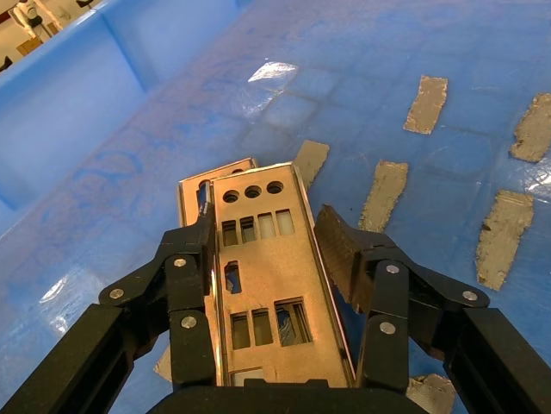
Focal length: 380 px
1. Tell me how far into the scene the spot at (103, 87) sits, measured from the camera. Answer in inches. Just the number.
9.9
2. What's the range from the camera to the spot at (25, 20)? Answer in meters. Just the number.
5.070
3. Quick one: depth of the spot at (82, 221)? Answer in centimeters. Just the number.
21.5
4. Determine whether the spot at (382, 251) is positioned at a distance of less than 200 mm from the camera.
Yes
